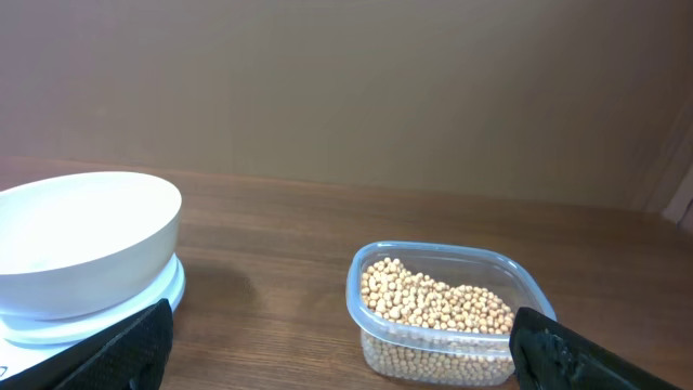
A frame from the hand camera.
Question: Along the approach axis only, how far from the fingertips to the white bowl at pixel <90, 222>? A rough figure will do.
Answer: 24 centimeters forward.

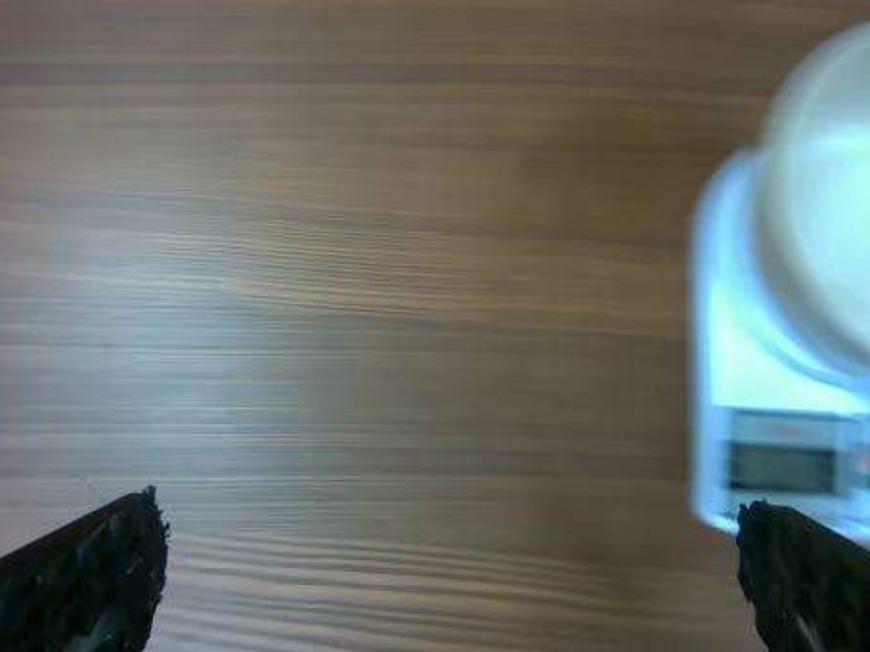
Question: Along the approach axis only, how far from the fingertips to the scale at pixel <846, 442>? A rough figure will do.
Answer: 18 centimeters forward.

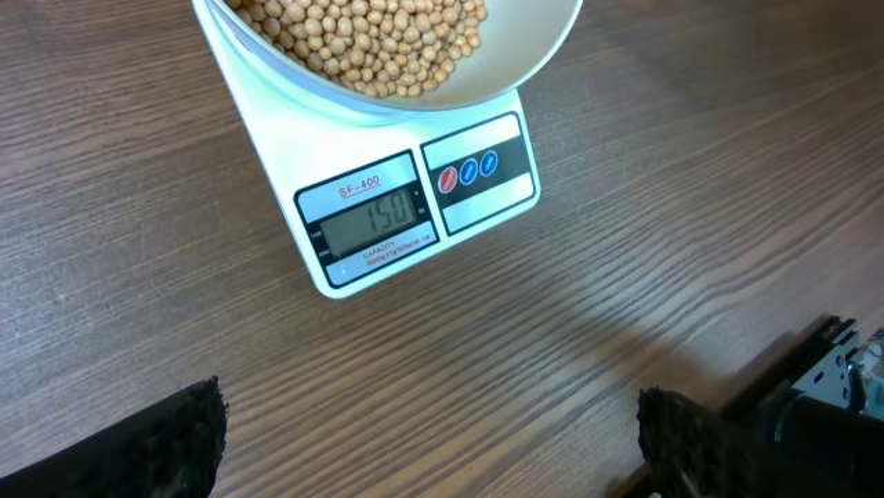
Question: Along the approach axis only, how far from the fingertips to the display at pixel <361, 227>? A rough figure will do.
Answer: 15 centimeters forward.

